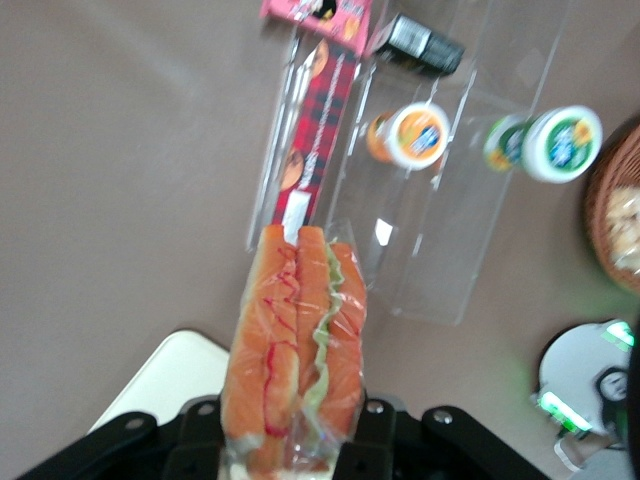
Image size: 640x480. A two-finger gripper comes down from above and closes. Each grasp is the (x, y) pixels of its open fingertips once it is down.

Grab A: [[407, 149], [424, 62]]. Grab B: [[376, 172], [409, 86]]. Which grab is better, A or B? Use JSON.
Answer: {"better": "B", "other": "finger_hits_object"}

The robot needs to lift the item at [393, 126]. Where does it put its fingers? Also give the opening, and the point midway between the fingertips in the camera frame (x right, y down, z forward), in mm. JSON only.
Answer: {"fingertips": [[404, 175], [414, 93]], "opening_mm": 76, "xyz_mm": [81, -101, 370]}

